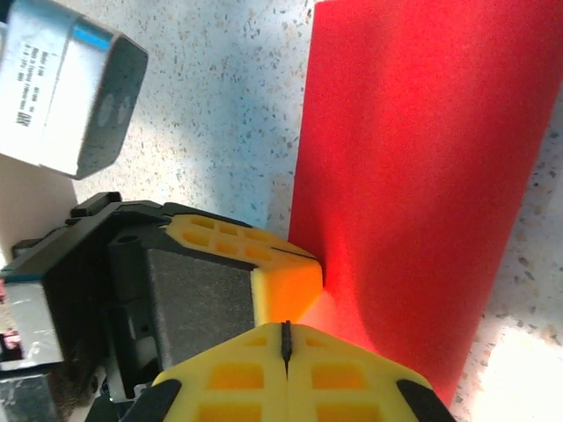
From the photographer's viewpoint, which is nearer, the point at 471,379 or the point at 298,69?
the point at 471,379

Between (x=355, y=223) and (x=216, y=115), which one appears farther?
(x=216, y=115)

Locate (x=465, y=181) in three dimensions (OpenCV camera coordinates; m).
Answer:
(0.048, -0.009, 0.090)

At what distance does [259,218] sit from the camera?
0.172 metres

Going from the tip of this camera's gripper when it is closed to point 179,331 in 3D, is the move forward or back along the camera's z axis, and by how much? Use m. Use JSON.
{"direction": "forward", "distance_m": 0.019}

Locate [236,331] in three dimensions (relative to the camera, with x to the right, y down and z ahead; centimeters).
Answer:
(-1.6, 3.9, 11.5)

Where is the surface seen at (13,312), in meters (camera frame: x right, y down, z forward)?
(-0.064, 0.023, 0.082)

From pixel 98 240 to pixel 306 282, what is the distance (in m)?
0.074

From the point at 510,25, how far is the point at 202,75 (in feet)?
0.498

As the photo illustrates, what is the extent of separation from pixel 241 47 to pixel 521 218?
0.135 metres

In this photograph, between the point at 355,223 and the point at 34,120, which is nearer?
the point at 34,120

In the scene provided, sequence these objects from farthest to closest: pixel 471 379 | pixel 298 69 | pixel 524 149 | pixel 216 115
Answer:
pixel 216 115
pixel 298 69
pixel 471 379
pixel 524 149

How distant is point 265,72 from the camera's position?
15.2 centimetres

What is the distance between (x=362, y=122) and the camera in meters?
0.112

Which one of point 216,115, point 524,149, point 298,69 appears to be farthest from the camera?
point 216,115

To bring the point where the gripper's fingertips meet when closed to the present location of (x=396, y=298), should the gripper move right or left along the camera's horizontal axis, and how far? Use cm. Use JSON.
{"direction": "right", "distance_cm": 3.6}

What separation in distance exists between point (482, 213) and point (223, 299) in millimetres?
80

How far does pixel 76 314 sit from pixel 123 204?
5.2 cm

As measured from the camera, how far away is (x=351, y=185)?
0.395 feet

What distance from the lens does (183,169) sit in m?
0.225

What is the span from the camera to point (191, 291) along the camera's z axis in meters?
0.109

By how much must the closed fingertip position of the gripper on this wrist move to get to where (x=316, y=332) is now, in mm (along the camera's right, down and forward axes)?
(7, -6, -11)

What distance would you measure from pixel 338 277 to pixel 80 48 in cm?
11.0

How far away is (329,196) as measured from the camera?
13.1 cm

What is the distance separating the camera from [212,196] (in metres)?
0.202

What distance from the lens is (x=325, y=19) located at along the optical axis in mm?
121

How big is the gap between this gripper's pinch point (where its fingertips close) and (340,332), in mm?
52
